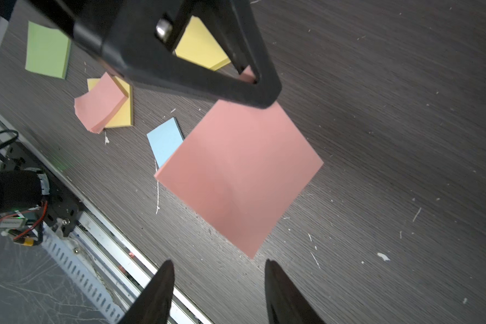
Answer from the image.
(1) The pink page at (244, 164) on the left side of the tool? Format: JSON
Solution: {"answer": false}
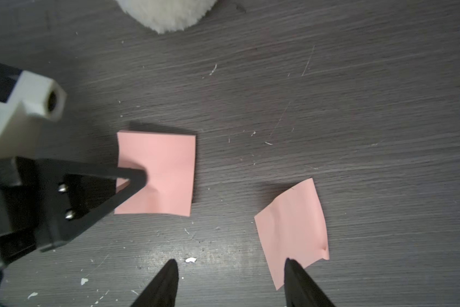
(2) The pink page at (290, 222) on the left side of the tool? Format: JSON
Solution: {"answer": false}
